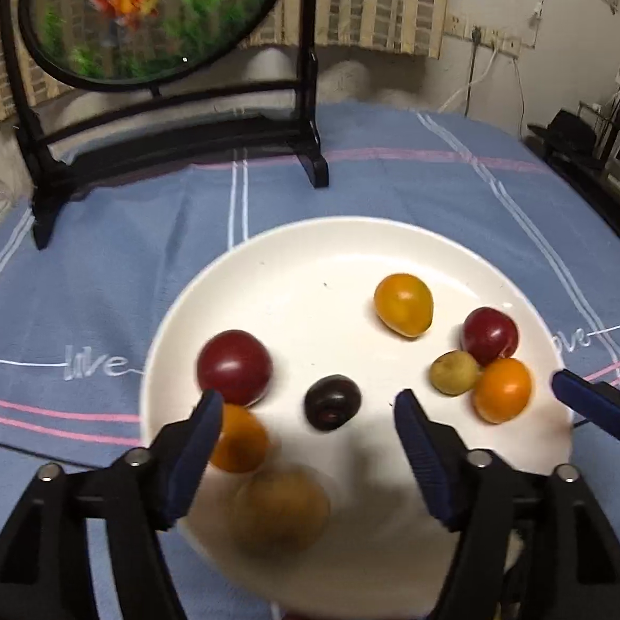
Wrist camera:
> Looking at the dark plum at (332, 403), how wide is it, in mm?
Maybe 32 millimetres.
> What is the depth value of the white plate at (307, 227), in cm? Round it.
Its depth is about 23 centimetres.
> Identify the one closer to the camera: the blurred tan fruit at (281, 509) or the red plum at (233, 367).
That would be the blurred tan fruit.
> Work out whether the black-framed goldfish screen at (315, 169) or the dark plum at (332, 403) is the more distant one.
The black-framed goldfish screen is the more distant one.
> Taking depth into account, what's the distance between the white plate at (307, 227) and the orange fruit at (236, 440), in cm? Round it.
approx 16 centimetres
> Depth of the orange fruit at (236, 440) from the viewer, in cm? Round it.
Its depth is about 14 centimetres.
